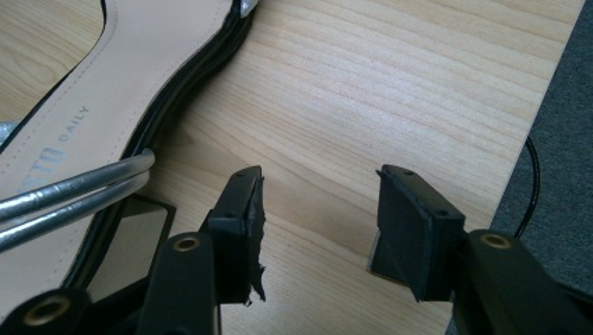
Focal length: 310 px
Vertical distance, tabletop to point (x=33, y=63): 0 mm
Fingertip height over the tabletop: 30 mm
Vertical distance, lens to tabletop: 142 mm
